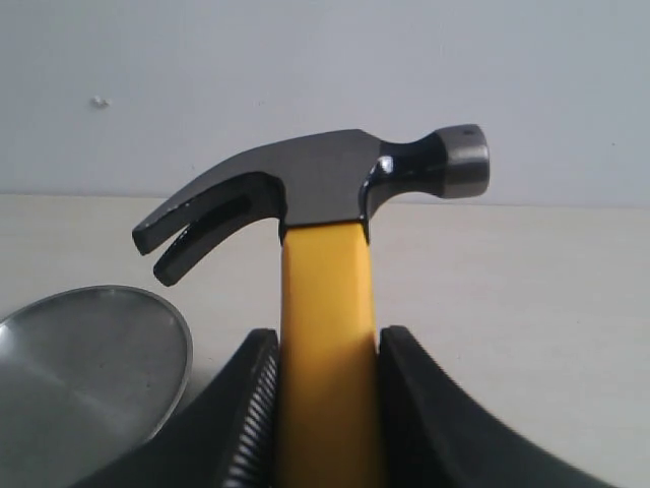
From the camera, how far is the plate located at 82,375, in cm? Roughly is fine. 43
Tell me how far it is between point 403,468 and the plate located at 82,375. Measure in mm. 418
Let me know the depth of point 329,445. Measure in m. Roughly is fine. 0.09
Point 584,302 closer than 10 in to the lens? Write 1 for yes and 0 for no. 0
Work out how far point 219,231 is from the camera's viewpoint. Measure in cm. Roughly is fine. 15
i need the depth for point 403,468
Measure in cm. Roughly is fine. 9
